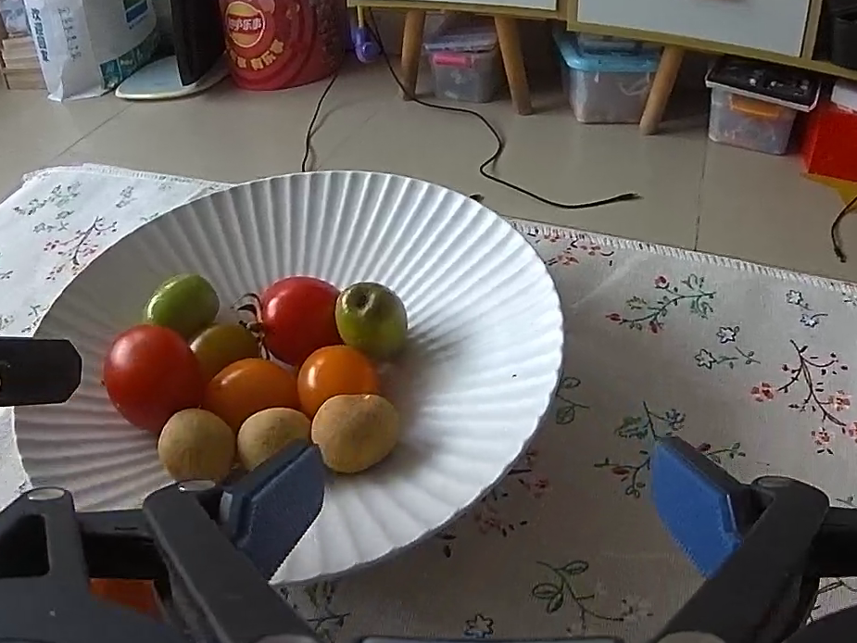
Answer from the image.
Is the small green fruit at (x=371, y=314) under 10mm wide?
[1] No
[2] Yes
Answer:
[1]
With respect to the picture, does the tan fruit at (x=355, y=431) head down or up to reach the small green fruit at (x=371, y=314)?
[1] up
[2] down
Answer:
[1]
